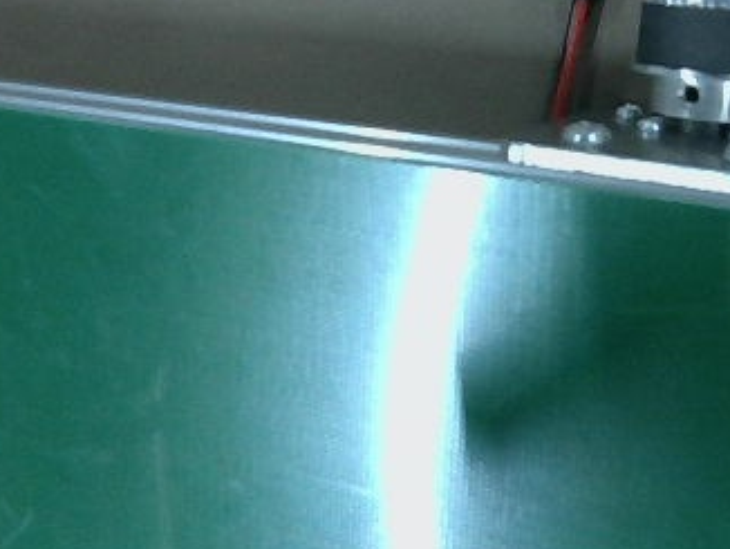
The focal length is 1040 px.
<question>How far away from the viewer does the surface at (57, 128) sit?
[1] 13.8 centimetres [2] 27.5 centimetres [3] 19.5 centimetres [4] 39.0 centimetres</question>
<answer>[3]</answer>
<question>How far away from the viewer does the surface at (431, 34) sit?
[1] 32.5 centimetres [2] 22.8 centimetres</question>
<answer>[2]</answer>
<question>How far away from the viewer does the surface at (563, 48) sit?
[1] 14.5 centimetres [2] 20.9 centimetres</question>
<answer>[2]</answer>
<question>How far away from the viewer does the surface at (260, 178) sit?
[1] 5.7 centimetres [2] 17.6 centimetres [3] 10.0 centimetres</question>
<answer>[2]</answer>
